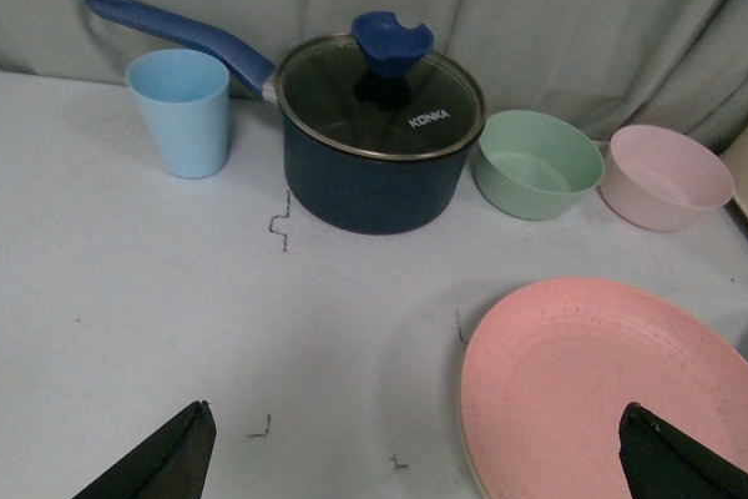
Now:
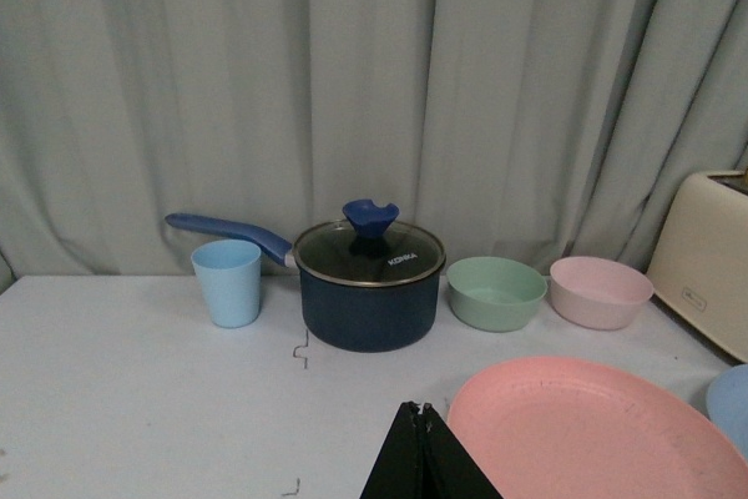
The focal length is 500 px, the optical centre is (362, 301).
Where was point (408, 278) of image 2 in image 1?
[433, 152]
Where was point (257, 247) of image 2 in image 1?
[224, 68]
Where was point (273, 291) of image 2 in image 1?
[246, 125]
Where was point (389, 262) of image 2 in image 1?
[410, 122]
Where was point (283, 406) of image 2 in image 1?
[253, 305]
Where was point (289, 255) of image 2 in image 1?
[270, 85]
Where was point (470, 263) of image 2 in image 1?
[509, 119]
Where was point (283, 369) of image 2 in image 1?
[255, 250]
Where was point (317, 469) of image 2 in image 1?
[291, 403]
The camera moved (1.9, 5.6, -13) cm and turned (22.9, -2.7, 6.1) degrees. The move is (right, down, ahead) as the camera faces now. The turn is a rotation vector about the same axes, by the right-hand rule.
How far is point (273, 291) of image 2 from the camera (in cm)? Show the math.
In image 1: (246, 125)
Lens distortion: small
Without the rotation = (246, 125) rotated by (-22.9, 2.7, -6.1) degrees = (269, 343)
Disparity in y = 343 - 291 = 52 px
Pixels from centre = 343 - 301 = 42 px
Depth = (focal length * move down - pixels from centre * move ahead) / disparity = (500 * 5.6 - 42 * (-13)) / 52 = (2800 - (-546)) / 52 = 3346 / 52 = 64.3 cm
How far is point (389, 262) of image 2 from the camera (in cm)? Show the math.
In image 1: (410, 122)
Lens distortion: small
Without the rotation = (410, 122) rotated by (-22.9, 2.7, -6.1) degrees = (423, 323)
Disparity in y = 323 - 262 = 61 px
Pixels from centre = 323 - 301 = 22 px
Depth = (focal length * move down - pixels from centre * move ahead) / disparity = (500 * 5.6 - 22 * (-13)) / 61 = (2800 - (-286)) / 61 = 3086 / 61 = 50.6 cm
